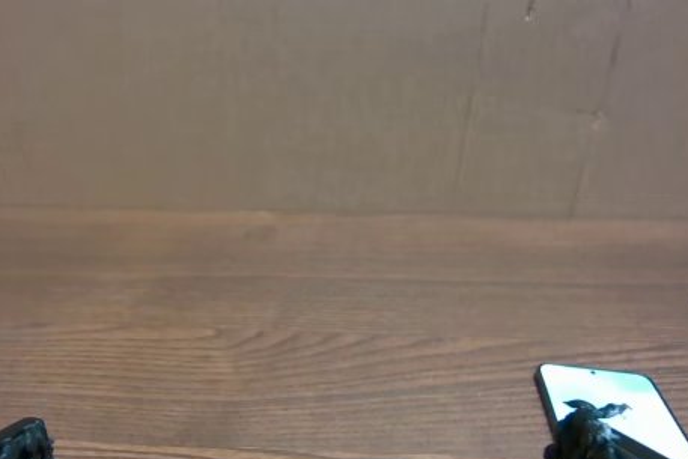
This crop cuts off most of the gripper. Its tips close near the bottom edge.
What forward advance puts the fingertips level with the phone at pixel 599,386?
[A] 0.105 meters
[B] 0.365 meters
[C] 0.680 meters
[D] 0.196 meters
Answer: D
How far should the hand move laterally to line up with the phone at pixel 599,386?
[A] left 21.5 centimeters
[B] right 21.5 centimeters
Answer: B
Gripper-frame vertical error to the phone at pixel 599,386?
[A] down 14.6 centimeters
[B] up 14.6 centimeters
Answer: A
